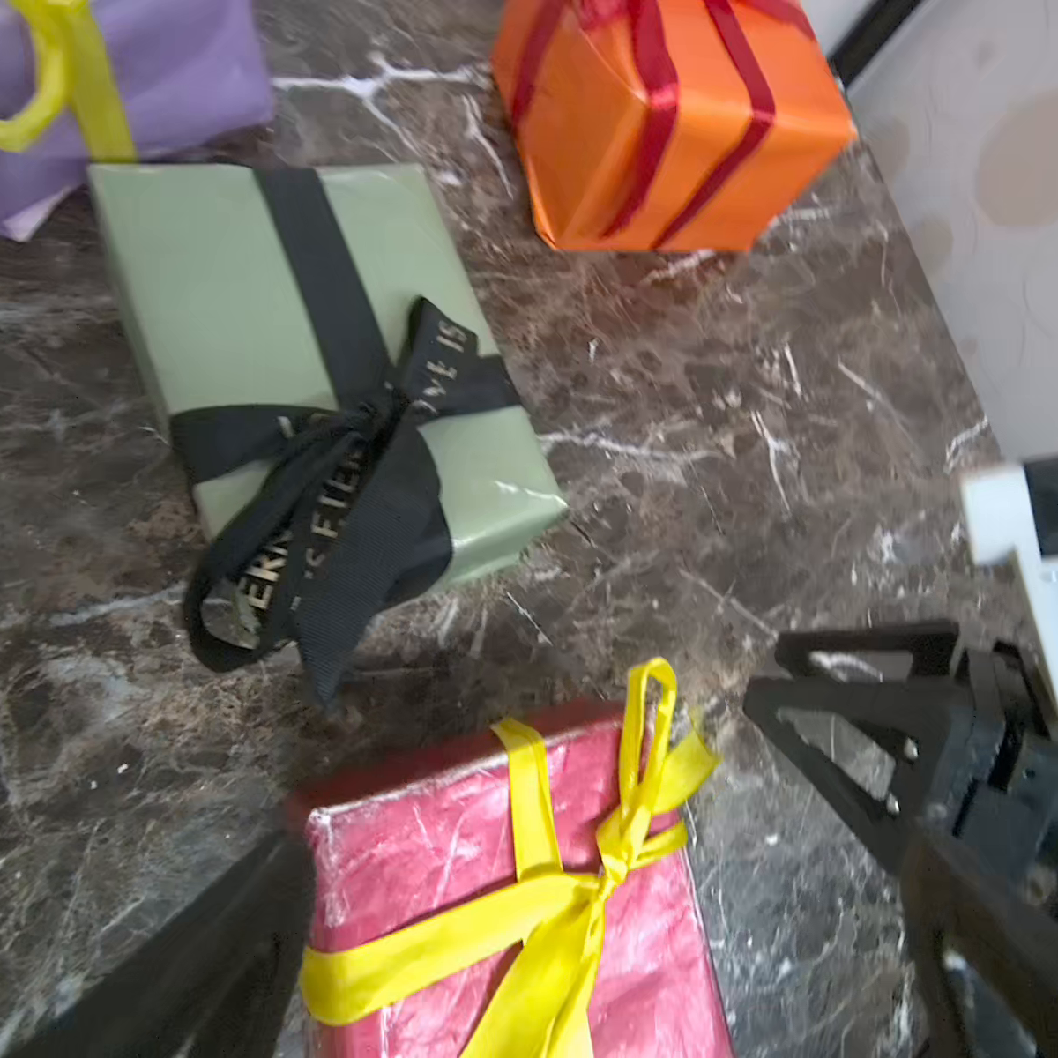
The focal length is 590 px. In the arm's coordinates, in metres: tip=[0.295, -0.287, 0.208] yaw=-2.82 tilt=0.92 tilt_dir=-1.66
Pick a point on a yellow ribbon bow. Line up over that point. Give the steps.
Yellow ribbon bow: at (544, 912)
Spot straight below the gripper: (436, 810)
Gap right in the image: about 0.039 m
Gap up in the image: about -0.031 m
Image right, in the arm's axes = (cos(yaw), sin(yaw)) = (cos(-2.82), sin(-2.82)) = (-0.949, -0.316)
Image up, in the arm's axes = (-sin(yaw), cos(yaw)) = (0.316, -0.949)
Move = gap right * image right + gap up * image up = 0.039 * (-0.949, -0.316) + (-0.031) * (0.316, -0.949) = (-0.047, 0.017) m
New position = tip + move = (0.295, -0.287) + (-0.047, 0.017) = (0.248, -0.270) m
Length of the move = sqrt((-0.047)^2 + 0.017^2) = 0.050 m
Lined up to begin with (within 0.02 m)? 0.050 >= 0.02, so no
